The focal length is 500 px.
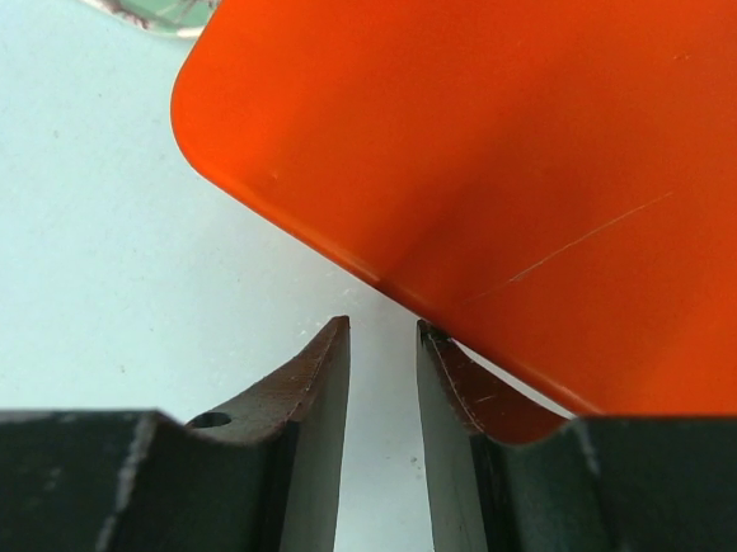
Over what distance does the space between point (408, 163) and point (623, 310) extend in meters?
0.066

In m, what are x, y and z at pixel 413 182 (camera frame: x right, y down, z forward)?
(0.012, -0.024, 0.127)

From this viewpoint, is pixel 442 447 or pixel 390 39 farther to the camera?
pixel 390 39

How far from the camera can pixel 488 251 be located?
125 mm

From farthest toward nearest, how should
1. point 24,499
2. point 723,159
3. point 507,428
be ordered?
point 723,159 > point 507,428 > point 24,499

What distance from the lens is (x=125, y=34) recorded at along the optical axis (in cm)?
19.8

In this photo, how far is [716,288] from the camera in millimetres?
119

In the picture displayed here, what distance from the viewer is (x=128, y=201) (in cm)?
20.0

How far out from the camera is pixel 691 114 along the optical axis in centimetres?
11.9

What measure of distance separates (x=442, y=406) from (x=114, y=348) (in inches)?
6.48

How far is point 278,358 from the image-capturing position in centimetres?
19.7

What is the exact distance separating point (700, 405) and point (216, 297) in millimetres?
164

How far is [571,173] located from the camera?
123 mm

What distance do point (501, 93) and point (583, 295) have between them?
0.055m

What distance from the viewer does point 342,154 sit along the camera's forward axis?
12.9cm

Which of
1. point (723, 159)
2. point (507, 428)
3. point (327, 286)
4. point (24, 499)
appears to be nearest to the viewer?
point (24, 499)

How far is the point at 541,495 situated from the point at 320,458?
0.173ft

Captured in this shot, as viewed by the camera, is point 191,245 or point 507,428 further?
point 191,245

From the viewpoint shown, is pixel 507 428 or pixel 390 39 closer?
pixel 507 428

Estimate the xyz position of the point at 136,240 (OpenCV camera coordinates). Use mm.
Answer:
(-92, -14, 200)

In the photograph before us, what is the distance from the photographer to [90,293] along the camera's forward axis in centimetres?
20.2

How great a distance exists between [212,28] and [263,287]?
0.095 meters

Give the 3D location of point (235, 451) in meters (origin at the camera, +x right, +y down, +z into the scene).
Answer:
(-0.012, 0.015, 0.044)
